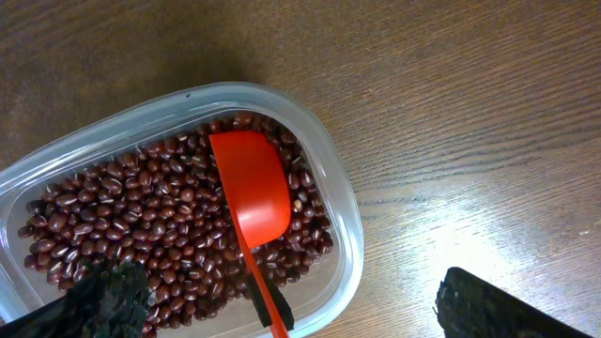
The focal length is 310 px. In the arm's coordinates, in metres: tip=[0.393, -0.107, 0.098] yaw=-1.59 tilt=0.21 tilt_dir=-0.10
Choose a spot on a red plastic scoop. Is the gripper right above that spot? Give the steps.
Red plastic scoop: pixel (249, 165)
Spot straight below the gripper: (296, 214)
Offset right in the picture ≈ -0.021 m
Offset up in the picture ≈ 0.025 m
Picture right, in the arm's axes = (cos(yaw), sin(yaw)) = (cos(-1.59), sin(-1.59)) = (-0.019, -1.000)
Picture up, in the arm's axes = (-sin(yaw), cos(yaw)) = (1.000, -0.019)
Move = offset right × picture right + offset up × picture up = -0.021 × (-0.019, -1.000) + 0.025 × (1.000, -0.019) = (0.025, 0.021) m
Target = tip + move = (0.393, -0.107) + (0.025, 0.021) = (0.418, -0.086) m
Length of the move = √(0.025² + 0.021²) = 0.033 m
Lined up (within 0.02 m)? 0.033 ≥ 0.02, so no
